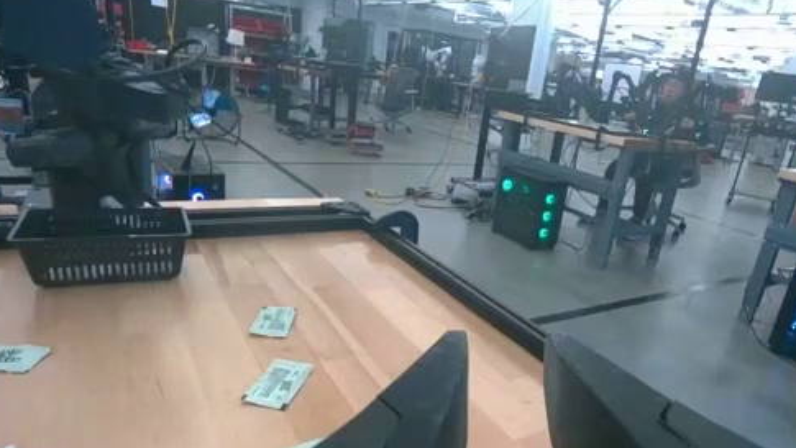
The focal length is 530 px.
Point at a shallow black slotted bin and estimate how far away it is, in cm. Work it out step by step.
Position in the image: (114, 243)
Endpoints: (99, 210), (99, 283)
Apparent size = 283 - 210 = 73 px
Physical size ≈ 7.6 cm
Distance from the camera = focal length × physical size / apparent size = 530 × 7.6 / 73 = 55.2 cm
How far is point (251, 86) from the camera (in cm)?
456.5
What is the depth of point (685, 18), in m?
3.79
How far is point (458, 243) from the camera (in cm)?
345.7
